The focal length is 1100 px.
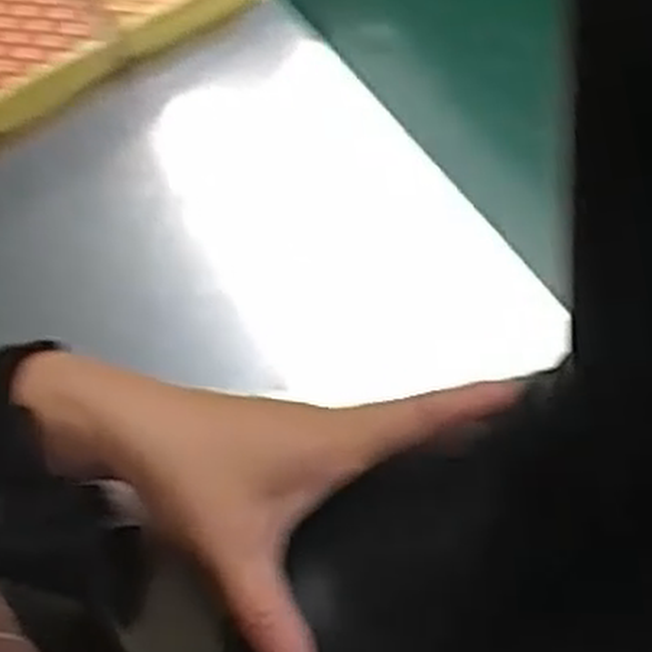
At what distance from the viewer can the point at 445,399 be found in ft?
1.330

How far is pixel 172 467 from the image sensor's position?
0.393 meters

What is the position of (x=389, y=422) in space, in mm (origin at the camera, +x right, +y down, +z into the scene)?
(23, 35, 409)

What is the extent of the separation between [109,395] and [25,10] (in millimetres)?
270

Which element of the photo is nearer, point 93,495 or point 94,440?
point 94,440

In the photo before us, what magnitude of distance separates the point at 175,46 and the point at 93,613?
0.306 m

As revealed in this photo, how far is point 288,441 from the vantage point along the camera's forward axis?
0.407m

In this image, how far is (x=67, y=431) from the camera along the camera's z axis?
1.327ft

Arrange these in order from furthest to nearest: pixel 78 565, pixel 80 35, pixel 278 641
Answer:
pixel 80 35, pixel 78 565, pixel 278 641

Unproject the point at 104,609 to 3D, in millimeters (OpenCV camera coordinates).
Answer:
(-87, 111, 438)

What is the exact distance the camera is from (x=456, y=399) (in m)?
0.405

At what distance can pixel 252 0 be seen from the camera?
60.1 cm

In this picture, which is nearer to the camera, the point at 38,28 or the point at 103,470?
the point at 103,470

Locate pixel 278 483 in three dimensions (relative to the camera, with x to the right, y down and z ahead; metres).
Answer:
(-0.017, 0.056, 0.398)

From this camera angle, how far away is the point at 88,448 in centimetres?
40.8

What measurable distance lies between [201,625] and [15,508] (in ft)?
0.323

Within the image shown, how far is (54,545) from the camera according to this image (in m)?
0.432

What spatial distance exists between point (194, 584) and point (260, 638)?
0.364 ft

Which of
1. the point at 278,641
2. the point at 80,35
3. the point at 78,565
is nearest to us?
the point at 278,641

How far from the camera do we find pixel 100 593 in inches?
17.16

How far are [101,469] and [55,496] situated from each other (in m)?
0.032

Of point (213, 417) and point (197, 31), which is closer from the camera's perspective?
point (213, 417)
